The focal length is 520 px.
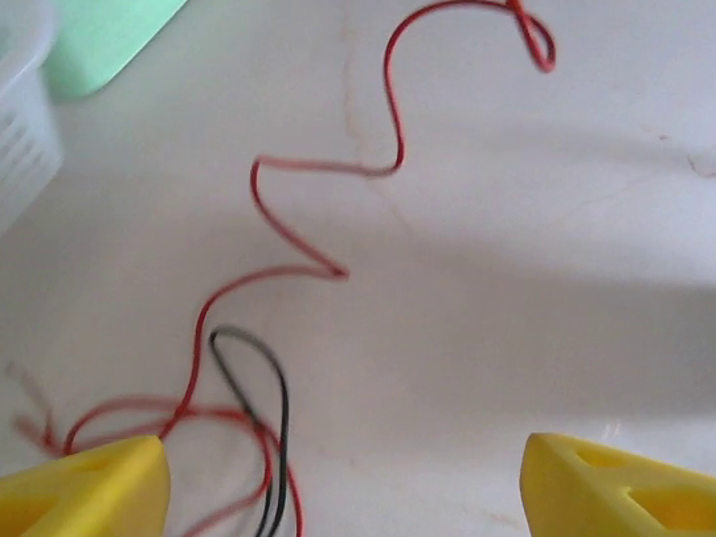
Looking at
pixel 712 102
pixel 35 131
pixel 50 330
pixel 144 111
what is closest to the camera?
pixel 35 131

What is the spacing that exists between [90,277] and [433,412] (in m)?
0.198

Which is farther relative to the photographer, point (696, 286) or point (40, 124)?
point (696, 286)

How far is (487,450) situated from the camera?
0.260 m

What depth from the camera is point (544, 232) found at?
0.996 feet

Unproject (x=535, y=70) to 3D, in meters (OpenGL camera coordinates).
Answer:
(0.116, 0.129, -0.344)

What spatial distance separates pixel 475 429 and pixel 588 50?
0.261m

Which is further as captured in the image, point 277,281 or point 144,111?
point 144,111

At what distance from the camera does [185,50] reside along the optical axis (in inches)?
13.24

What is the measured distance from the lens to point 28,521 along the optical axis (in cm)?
7.1

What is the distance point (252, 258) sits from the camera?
0.946ft

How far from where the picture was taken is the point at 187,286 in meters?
0.281

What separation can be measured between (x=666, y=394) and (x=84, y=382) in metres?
0.301

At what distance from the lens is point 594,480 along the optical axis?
73 mm

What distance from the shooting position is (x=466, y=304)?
0.286 meters

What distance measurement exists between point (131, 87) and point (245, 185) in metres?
0.105

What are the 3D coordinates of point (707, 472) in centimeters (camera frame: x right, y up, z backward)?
(17.2, -10.1, -26.2)
